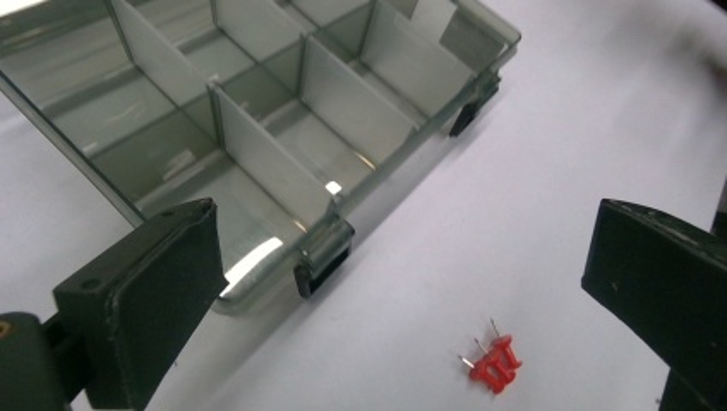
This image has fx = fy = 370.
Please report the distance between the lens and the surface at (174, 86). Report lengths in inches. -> Somewhere near 6.4 inches.
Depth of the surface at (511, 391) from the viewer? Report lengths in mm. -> Estimated at 157 millimetres.
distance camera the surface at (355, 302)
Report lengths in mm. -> 157 millimetres from the camera.
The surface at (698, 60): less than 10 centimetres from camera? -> Nope
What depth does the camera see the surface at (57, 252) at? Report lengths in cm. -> 13.7 centimetres, roughly.
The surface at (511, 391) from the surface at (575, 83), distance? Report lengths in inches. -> Roughly 8.5 inches in a straight line.
